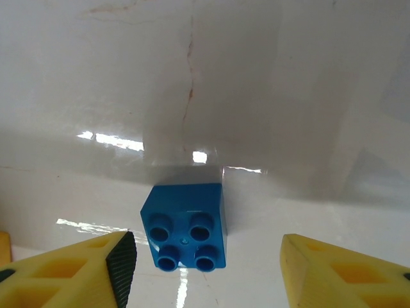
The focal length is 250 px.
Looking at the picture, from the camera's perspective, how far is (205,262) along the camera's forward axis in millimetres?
104

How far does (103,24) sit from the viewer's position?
8.7 centimetres

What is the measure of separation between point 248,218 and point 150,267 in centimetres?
6.4

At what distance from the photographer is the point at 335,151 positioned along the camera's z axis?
3.85 inches

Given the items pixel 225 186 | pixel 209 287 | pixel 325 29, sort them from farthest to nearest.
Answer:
pixel 209 287
pixel 225 186
pixel 325 29

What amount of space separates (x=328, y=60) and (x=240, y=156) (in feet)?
0.153

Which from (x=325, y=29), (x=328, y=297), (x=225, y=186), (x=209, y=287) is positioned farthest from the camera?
(x=209, y=287)

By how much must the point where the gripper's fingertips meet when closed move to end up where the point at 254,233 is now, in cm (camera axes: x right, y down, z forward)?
(2.3, 0.4, 2.6)

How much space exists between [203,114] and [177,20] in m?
0.034

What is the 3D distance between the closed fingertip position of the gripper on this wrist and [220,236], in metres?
0.007

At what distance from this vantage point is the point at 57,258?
2.78 inches

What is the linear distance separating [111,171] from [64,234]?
53 millimetres

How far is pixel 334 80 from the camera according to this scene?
0.285 feet

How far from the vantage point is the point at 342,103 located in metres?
0.090

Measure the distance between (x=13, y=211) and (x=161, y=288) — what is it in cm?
9.0

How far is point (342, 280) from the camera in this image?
0.061m

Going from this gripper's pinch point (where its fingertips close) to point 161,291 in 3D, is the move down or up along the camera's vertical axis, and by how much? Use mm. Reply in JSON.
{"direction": "down", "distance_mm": 47}

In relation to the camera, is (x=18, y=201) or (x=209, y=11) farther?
(x=18, y=201)

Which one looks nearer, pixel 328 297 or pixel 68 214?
pixel 328 297

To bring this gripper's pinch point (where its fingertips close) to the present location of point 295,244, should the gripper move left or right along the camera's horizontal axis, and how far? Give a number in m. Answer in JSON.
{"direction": "right", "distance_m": 0.028}

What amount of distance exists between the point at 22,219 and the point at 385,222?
17.8 cm

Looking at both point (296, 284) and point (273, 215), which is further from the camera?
point (273, 215)

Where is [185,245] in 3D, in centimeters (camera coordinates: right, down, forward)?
(-0.7, 3.7, 10.2)

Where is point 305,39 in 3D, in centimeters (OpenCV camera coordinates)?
(3.4, -3.8, 8.2)

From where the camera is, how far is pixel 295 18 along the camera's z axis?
80 millimetres

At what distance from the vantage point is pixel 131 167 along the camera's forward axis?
4.39 inches

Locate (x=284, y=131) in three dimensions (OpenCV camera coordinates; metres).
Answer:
(0.031, -0.009, 0.097)
